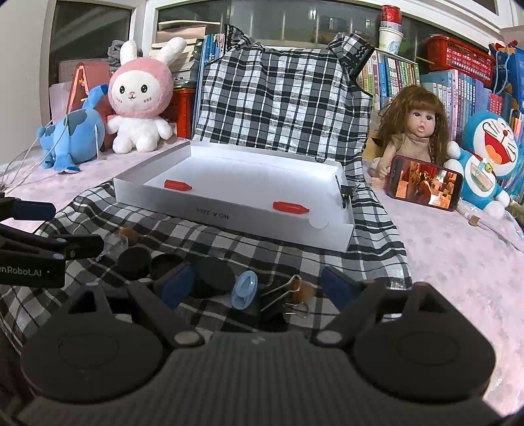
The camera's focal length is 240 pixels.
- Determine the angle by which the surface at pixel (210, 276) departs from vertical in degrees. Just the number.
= 71
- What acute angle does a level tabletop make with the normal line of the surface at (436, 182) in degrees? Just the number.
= 12
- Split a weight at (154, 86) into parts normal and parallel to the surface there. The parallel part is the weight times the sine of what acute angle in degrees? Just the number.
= 90
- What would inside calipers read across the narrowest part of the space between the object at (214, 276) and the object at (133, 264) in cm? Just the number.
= 4.4
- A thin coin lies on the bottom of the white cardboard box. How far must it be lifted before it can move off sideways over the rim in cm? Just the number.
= 3.0
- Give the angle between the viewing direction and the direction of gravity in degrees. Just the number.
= 61
